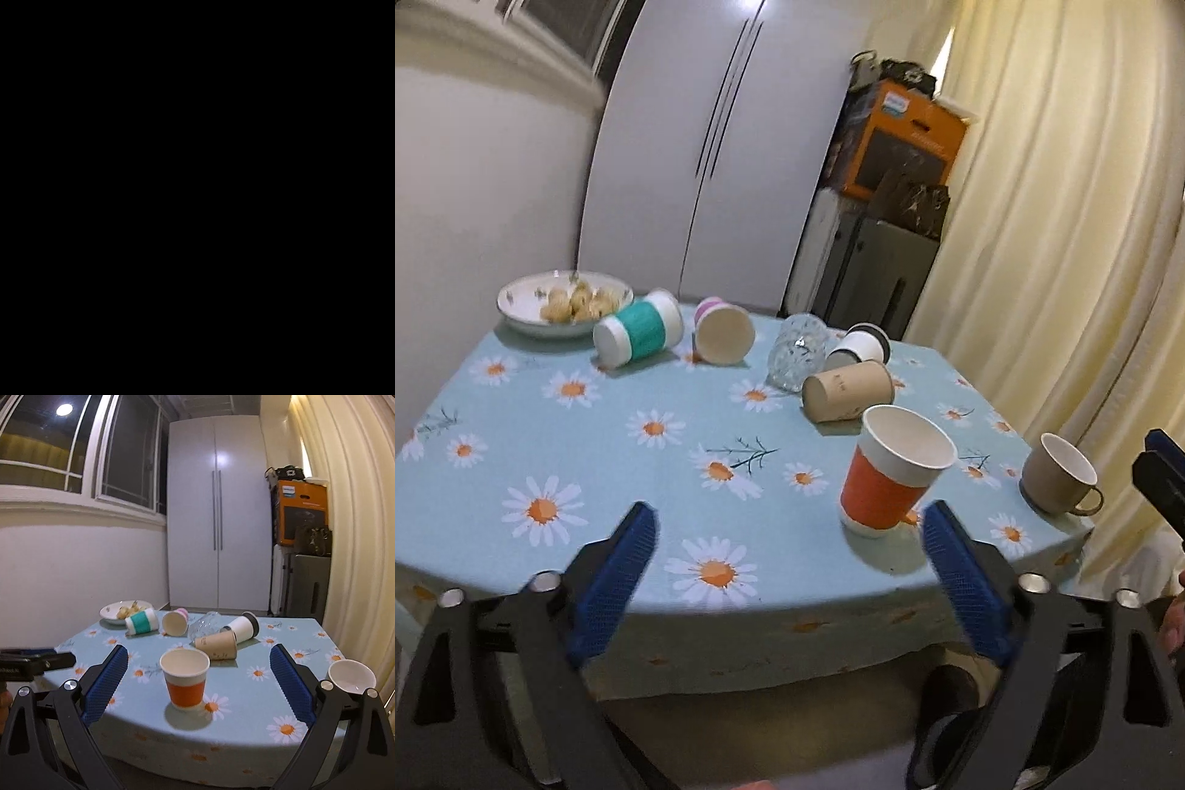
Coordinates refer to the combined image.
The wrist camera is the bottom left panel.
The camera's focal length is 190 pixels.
[request] Please compute the straight-line distance between the brown paper cup located at (x=217, y=644) and the black lid located at (x=254, y=624).
a. 14.2 cm
b. 51.3 cm
c. 7.5 cm
d. 27.0 cm
[reply] a.
[request] Tell me how far into the scene the orange-banded paper cup located at (x=186, y=677) sits, measured from the camera.
a. 43.3 cm
b. 23.5 cm
c. 12.8 cm
[reply] b.
[request] Estimate the camera's range to the pink-striped cup located at (x=175, y=623).
a. 92.3 cm
b. 53.1 cm
c. 160.5 cm
[reply] b.
[request] I want to know how far the pink-striped cup located at (x=175, y=623) is from the orange-banded paper cup located at (x=186, y=677).
a. 62.6 cm
b. 14.4 cm
c. 30.1 cm
[reply] c.
[request] How far is the white cabinet located at (x=218, y=517) located from the teal-banded cup located at (x=142, y=623)?
a. 45.9 cm
b. 80.8 cm
c. 142.2 cm
d. 250.4 cm
[reply] c.
[request] Give me the depth of the spot at pixel (x=292, y=531).
a. 127.7 cm
b. 64.6 cm
c. 499.0 cm
d. 252.5 cm
[reply] a.
[request] Could you estimate how far the teal-banded cup located at (x=142, y=623) is from the camera?
a. 80.7 cm
b. 52.8 cm
[reply] b.
[request] Which is further off, the daisy tablecloth located at (x=248, y=699) or the black lid located at (x=254, y=624)?
a. the black lid
b. the daisy tablecloth
[reply] a.
